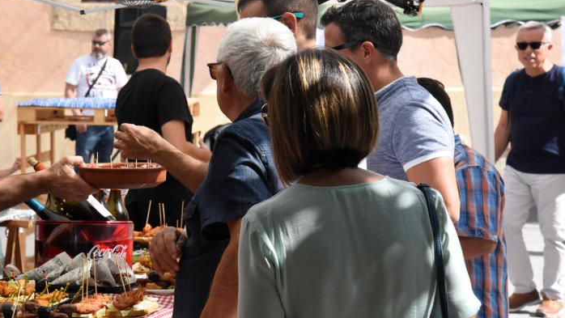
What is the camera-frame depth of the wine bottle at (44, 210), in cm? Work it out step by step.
Edge pixels: (29, 199), (65, 220)
True span across the view ≈ 17.3 cm
Span in the image = √((65 − 29)² + (220 − 199)²) = 42 px
Focal length ≈ 970 px
Depth = focal length × true span / span in the image = 970 × 17.3 / 42 = 399.5 cm
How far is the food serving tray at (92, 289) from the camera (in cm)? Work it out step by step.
Edge pixels: (35, 286), (136, 286)
True span across the view ≈ 38.2 cm
Span in the image = 136 − 35 = 101 px
Depth = focal length × true span / span in the image = 970 × 38.2 / 101 = 366.9 cm
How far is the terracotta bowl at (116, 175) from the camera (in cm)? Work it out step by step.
Edge pixels: (78, 174), (166, 174)
True span across the view ≈ 29.9 cm
Span in the image = 166 − 78 = 88 px
Depth = focal length × true span / span in the image = 970 × 29.9 / 88 = 329.6 cm
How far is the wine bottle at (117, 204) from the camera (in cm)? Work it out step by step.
Edge pixels: (112, 189), (119, 220)
True span across the view ≈ 14.5 cm
Span in the image = √((119 − 112)² + (220 − 189)²) = 32 px
Depth = focal length × true span / span in the image = 970 × 14.5 / 32 = 439.5 cm
